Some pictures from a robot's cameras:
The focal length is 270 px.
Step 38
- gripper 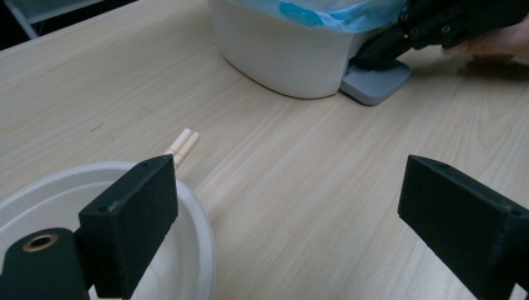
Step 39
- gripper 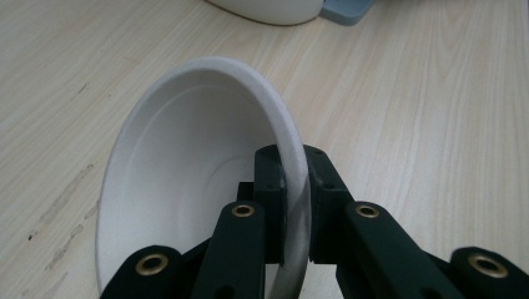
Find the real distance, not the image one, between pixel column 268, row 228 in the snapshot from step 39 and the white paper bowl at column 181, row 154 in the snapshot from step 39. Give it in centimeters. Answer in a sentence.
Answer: Measured point to point, pixel column 268, row 228 in the snapshot from step 39 and the white paper bowl at column 181, row 154 in the snapshot from step 39 are 10.5 centimetres apart.
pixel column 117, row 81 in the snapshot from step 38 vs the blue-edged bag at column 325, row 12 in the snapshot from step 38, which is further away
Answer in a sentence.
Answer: Of pixel column 117, row 81 in the snapshot from step 38 and the blue-edged bag at column 325, row 12 in the snapshot from step 38, the one farther from the camera is pixel column 117, row 81 in the snapshot from step 38.
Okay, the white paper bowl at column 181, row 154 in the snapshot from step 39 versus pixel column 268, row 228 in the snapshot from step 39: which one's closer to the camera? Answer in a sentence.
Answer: Between pixel column 268, row 228 in the snapshot from step 39 and the white paper bowl at column 181, row 154 in the snapshot from step 39, the nearer to the camera turns out to be pixel column 268, row 228 in the snapshot from step 39.
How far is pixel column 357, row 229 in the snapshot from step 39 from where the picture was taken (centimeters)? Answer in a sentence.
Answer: Pixel column 357, row 229 in the snapshot from step 39 appears at a camera distance of 6.4 centimetres.
